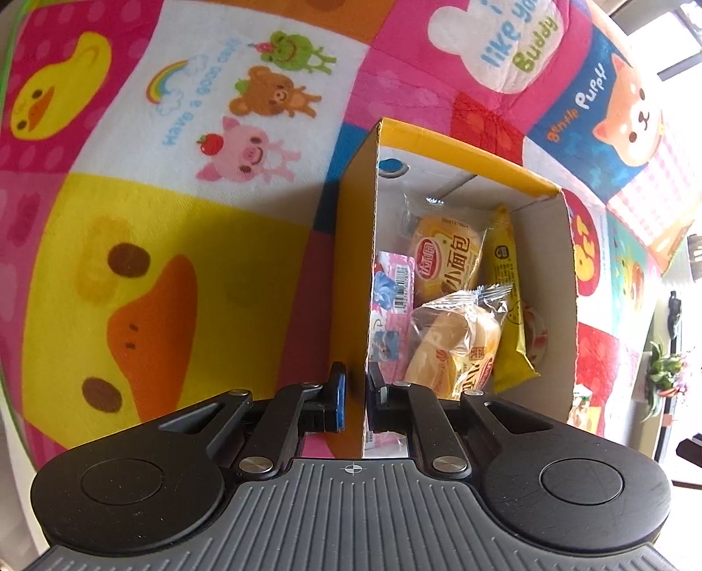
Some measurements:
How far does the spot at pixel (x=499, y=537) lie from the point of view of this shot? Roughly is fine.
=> 4 centimeters
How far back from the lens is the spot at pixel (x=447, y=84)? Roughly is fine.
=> 27 centimeters
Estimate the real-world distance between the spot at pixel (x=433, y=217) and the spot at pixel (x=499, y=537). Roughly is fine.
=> 19 centimeters
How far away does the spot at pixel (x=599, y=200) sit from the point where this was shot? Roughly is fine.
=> 37 centimeters
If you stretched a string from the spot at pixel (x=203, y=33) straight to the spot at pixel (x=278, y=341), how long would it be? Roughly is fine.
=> 27 centimeters
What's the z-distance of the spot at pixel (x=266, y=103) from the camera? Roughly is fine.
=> 22 centimeters
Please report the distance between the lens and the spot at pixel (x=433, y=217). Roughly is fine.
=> 20 centimeters
